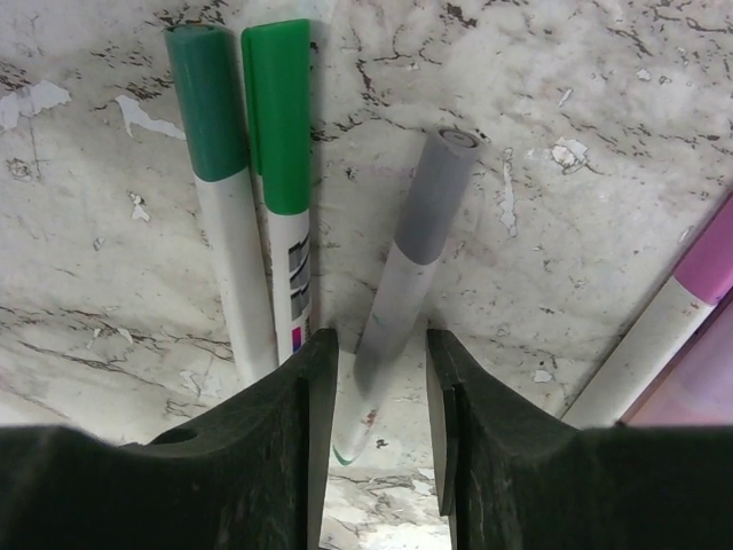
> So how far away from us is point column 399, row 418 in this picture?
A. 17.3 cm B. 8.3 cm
A
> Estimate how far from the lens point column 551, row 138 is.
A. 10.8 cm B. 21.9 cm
A
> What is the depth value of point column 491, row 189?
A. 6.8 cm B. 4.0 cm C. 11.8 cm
C
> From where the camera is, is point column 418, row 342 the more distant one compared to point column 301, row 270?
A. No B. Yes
B
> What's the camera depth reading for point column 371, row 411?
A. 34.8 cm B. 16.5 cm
B
